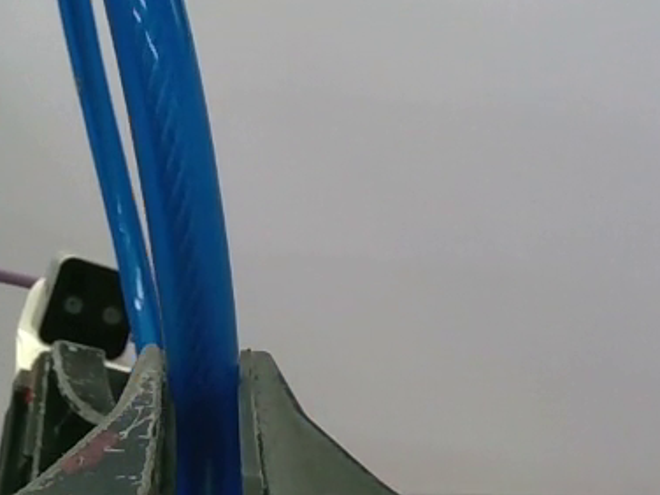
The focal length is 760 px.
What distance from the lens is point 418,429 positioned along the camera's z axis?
68.3 cm

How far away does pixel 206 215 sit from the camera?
0.118m

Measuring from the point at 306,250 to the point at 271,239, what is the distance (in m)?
0.031

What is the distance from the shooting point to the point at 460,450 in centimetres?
69.1

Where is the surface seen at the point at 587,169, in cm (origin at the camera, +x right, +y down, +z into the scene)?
(21.1, -6.5, 65.9)

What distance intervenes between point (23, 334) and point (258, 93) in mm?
339

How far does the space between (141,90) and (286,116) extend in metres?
0.511

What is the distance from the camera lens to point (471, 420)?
688 mm

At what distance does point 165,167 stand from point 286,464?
5.1 cm

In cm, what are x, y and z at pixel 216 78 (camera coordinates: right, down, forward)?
(-9.2, -13.6, 60.5)

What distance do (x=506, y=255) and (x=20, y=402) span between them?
467 mm

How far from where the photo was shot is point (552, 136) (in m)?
0.649

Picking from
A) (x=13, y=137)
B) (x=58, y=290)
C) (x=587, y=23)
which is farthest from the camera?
(x=587, y=23)

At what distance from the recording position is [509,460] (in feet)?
2.293

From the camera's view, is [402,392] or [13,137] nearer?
[13,137]

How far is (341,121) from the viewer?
62.5cm

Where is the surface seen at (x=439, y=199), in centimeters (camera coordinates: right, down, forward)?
(8.9, -4.0, 64.8)

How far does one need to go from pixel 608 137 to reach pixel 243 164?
30.2cm

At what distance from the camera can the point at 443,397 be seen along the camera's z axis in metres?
0.680

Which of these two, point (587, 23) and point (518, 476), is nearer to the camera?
point (587, 23)

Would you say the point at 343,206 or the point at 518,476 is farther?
the point at 518,476

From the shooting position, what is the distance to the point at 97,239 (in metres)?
0.608

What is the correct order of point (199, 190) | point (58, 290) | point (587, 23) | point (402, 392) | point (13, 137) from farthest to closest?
point (402, 392) → point (587, 23) → point (13, 137) → point (58, 290) → point (199, 190)
